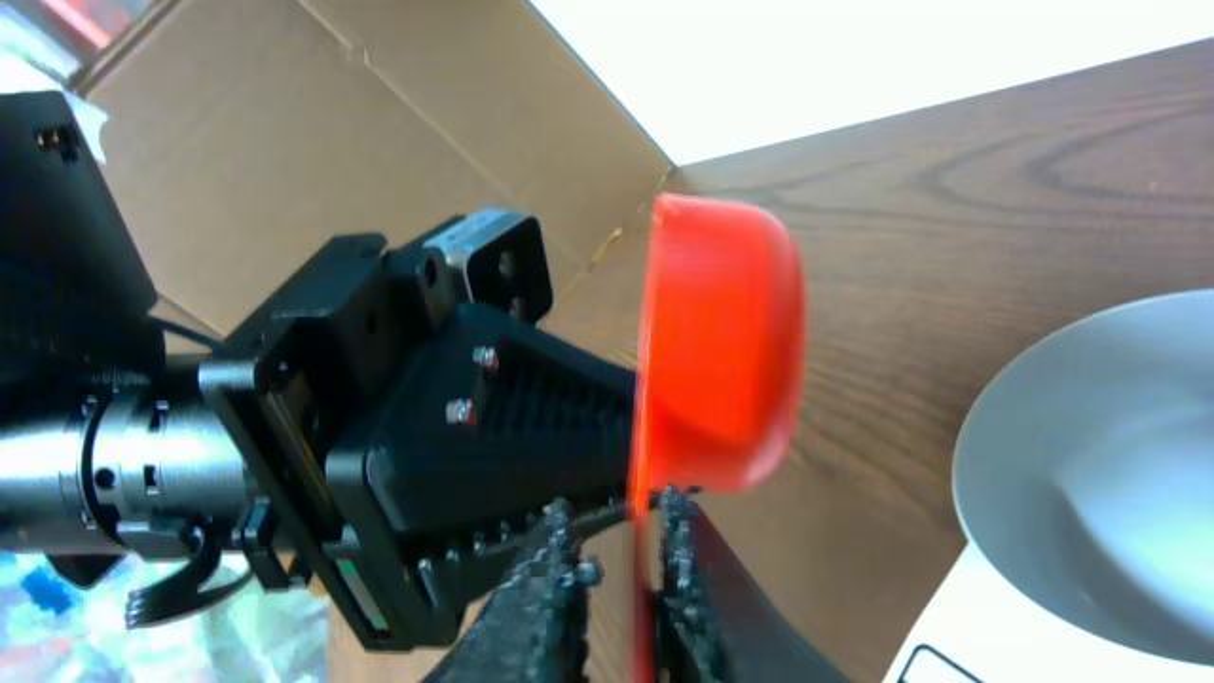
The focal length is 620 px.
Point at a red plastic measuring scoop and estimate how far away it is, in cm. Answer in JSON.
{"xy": [723, 310], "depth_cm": 10.2}
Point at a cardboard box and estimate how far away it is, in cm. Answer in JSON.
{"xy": [323, 116], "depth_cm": 80.0}
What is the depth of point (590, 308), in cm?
83.3
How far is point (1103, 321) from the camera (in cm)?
21.0
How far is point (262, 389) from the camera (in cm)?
11.9
